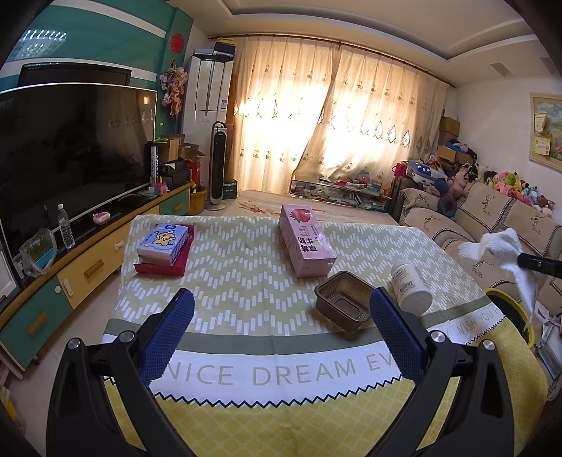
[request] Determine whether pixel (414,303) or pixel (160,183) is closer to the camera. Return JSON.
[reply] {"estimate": "pixel (414,303)"}
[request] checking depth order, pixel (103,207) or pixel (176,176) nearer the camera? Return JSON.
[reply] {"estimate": "pixel (103,207)"}
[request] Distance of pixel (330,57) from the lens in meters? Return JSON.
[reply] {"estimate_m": 2.01}
